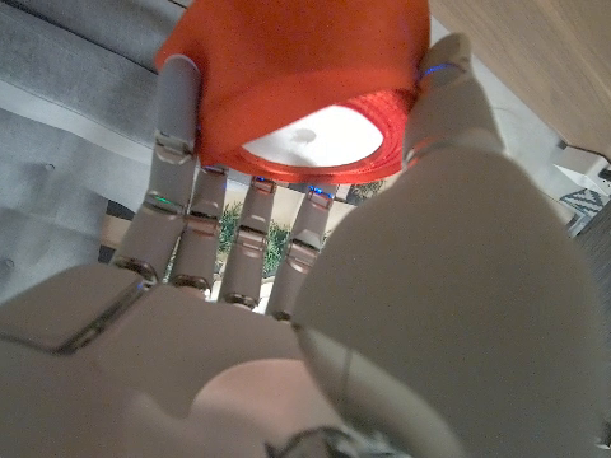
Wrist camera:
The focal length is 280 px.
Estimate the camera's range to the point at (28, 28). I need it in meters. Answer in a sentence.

The point at (28, 28) lies at roughly 0.313 m from the camera.

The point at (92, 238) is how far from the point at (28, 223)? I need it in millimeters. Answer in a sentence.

Taking depth into account, the point at (28, 223) and the point at (92, 238) are 93 mm apart.

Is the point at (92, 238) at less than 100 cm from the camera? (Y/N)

Y.

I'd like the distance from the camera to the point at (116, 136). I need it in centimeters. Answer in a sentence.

The point at (116, 136) is at a depth of 38.1 cm.

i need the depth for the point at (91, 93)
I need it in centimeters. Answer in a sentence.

The z-distance from the camera to the point at (91, 93) is 36.0 cm.

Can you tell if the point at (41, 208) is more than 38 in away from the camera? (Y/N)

N.

